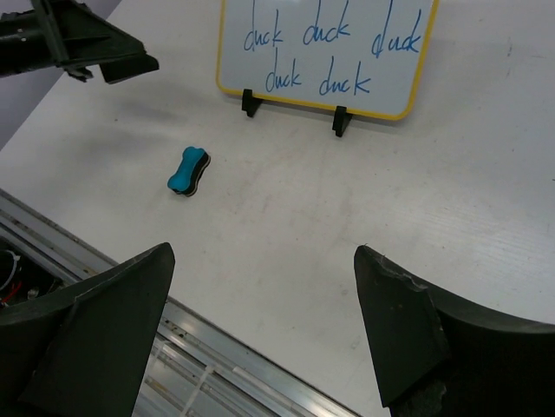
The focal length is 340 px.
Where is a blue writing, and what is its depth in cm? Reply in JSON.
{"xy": [315, 32], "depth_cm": 43.5}
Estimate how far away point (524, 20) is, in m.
0.440
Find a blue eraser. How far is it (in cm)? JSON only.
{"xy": [184, 182], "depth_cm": 48.0}
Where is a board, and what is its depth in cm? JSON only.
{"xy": [323, 54], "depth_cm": 43.5}
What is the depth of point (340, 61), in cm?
42.6
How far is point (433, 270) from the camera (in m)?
0.352
